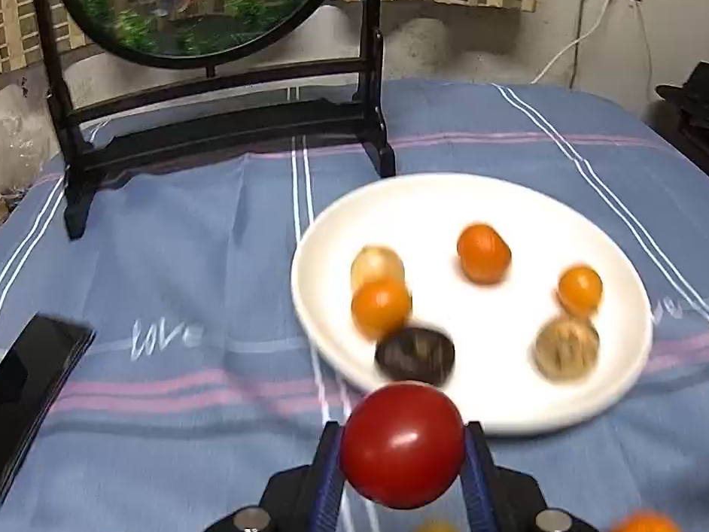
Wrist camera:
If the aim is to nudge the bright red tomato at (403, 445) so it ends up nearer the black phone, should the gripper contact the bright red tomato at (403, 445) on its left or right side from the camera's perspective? right
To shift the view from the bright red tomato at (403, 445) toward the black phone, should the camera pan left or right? left
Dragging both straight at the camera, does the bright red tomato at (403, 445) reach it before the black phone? yes
